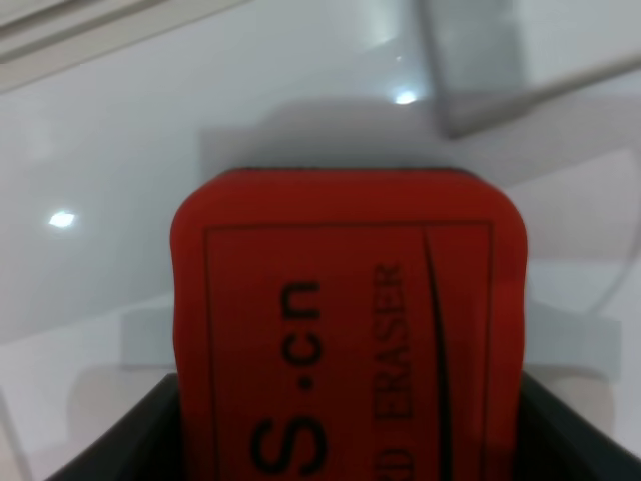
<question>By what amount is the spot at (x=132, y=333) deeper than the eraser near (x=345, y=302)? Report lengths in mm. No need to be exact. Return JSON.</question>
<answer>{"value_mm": 28}</answer>
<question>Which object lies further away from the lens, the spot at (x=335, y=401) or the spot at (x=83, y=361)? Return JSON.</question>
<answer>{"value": "spot at (x=83, y=361)"}</answer>
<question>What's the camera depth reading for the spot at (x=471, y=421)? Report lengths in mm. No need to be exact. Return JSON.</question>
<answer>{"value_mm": 90}</answer>
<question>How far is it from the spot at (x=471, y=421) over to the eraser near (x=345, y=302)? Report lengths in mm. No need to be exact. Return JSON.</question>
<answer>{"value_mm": 26}</answer>
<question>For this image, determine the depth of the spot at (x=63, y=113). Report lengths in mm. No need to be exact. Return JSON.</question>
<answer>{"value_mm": 107}</answer>
